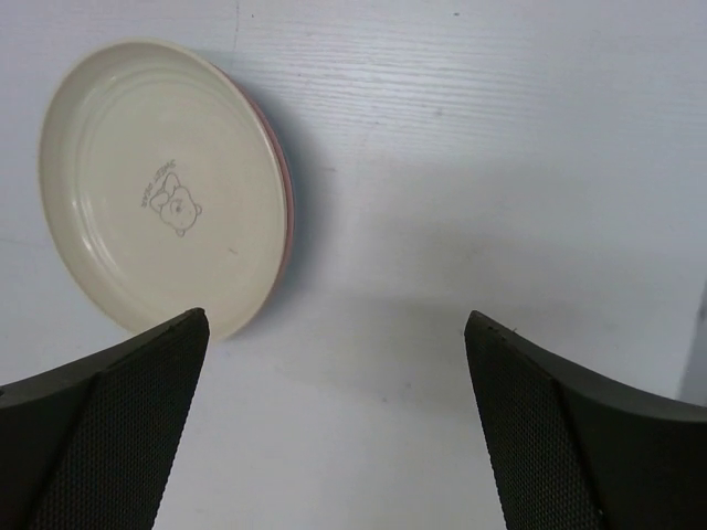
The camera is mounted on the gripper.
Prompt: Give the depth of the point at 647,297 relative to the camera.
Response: Approximately 27.2 centimetres

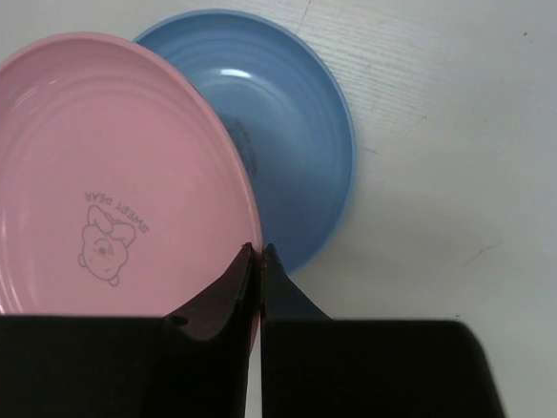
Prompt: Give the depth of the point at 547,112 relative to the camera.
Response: Approximately 25.0 centimetres

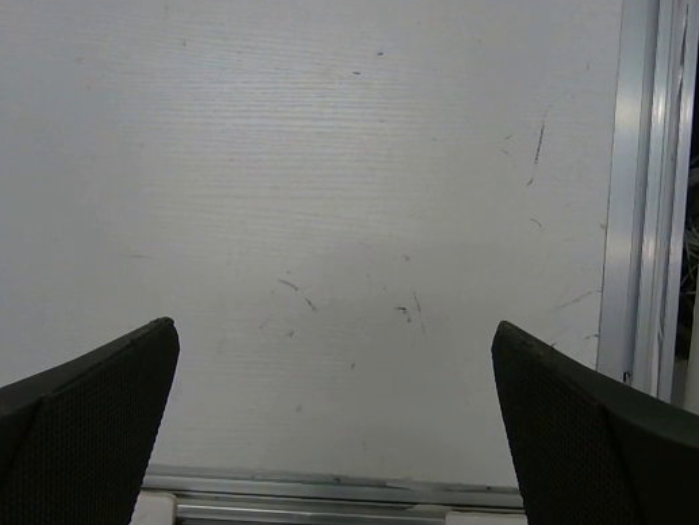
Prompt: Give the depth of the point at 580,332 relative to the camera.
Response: Approximately 39.2 centimetres

